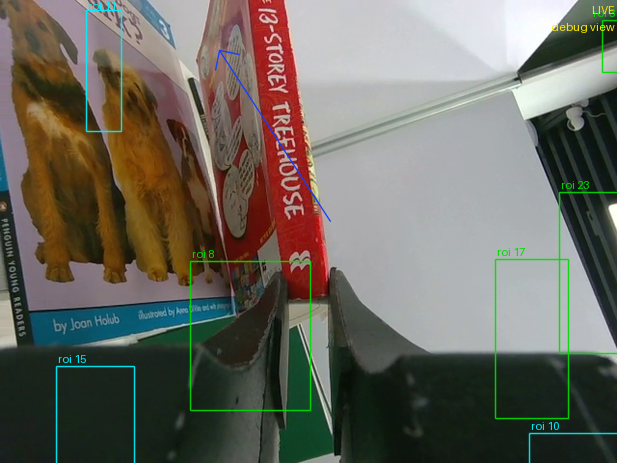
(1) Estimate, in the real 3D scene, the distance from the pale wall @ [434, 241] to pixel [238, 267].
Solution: about 70.9cm
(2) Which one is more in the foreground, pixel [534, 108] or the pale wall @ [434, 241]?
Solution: the pale wall @ [434, 241]
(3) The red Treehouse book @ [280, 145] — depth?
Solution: about 14.2cm
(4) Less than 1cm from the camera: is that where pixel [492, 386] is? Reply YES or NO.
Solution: NO
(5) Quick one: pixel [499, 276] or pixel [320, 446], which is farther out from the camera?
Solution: pixel [499, 276]
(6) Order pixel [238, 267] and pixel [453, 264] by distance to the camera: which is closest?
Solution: pixel [238, 267]
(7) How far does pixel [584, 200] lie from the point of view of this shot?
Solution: about 211.4cm
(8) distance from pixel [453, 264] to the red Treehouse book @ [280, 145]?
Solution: about 77.2cm
